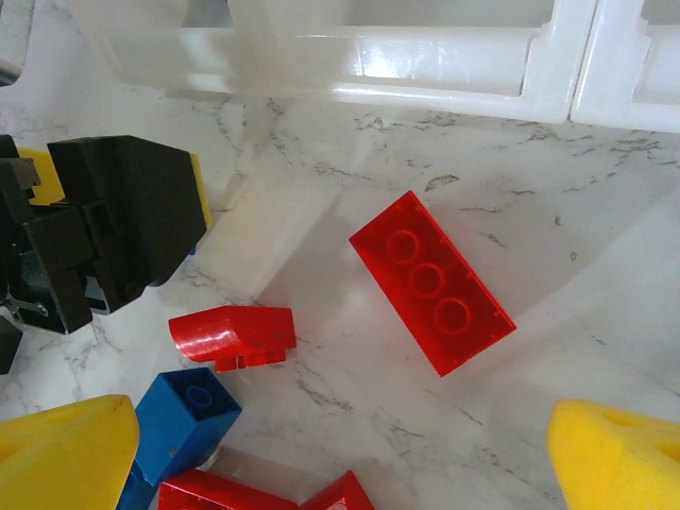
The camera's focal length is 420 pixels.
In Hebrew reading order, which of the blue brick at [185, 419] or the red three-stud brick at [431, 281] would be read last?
The blue brick
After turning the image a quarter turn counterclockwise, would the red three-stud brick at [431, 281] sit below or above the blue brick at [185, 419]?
Above
